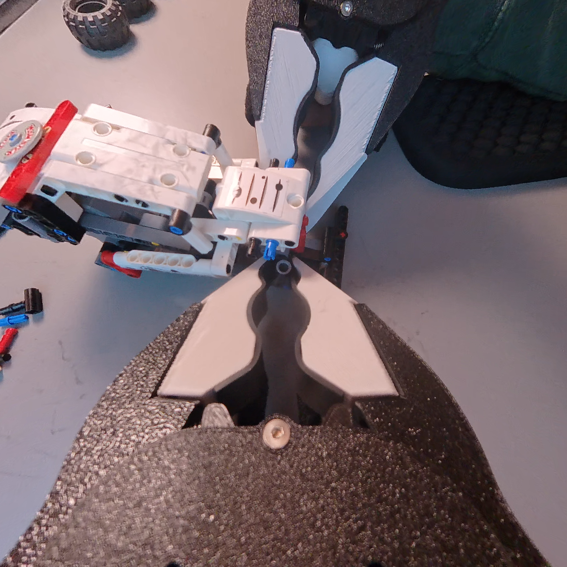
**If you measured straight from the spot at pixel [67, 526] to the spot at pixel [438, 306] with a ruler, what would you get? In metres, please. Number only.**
0.199

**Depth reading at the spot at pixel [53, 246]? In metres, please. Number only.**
0.172

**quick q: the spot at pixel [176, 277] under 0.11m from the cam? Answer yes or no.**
No.

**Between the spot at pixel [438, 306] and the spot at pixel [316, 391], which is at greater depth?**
spot at pixel [438, 306]

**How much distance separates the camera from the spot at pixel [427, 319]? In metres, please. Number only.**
0.167

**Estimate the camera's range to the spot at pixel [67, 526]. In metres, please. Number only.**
0.041

